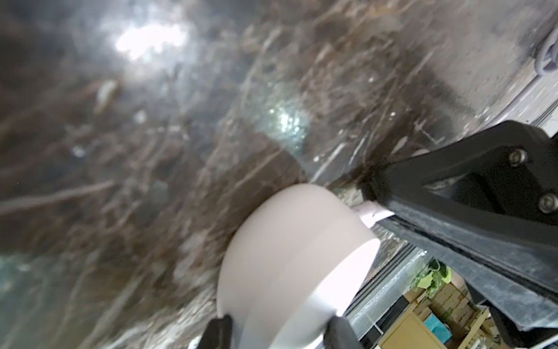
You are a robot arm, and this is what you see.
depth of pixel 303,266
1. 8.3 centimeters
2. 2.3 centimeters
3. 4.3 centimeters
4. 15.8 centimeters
1
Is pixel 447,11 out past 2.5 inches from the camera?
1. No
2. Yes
2
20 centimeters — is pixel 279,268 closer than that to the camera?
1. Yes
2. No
1
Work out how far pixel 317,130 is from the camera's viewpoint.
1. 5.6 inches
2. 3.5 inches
2
